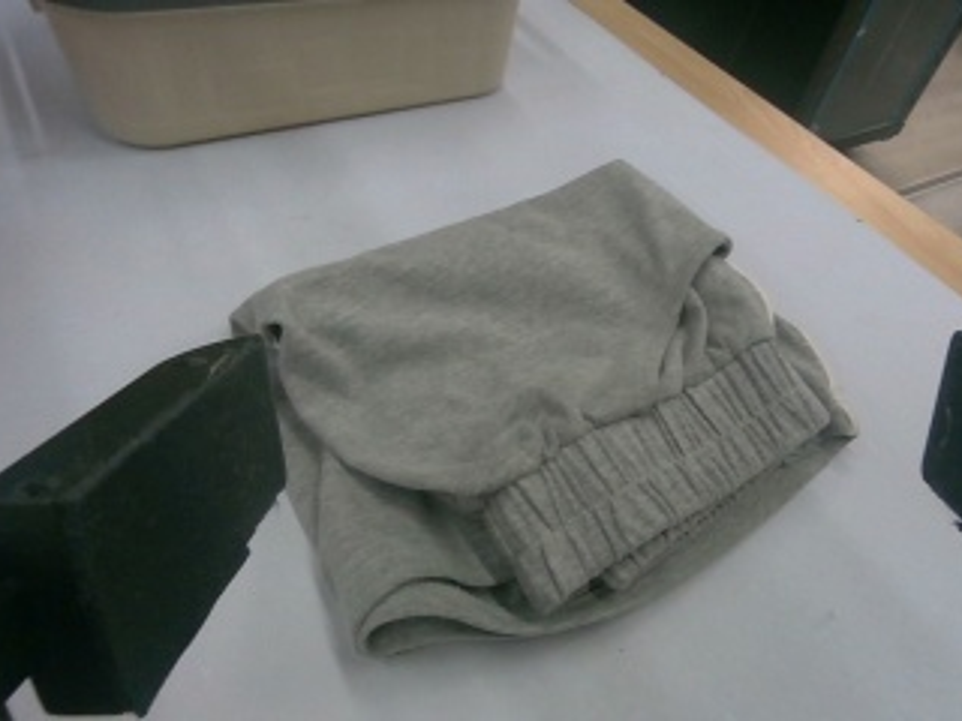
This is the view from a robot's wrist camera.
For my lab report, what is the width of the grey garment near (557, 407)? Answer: 0.222m
